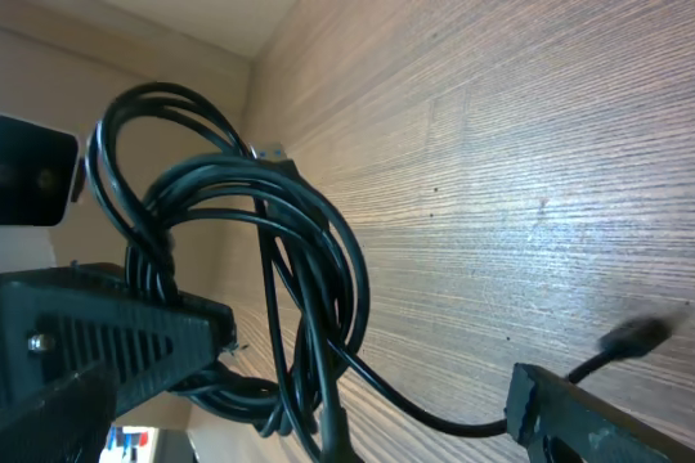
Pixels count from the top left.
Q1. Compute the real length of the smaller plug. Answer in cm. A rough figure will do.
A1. Approximately 3 cm

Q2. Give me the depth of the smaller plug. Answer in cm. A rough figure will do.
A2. Approximately 17 cm

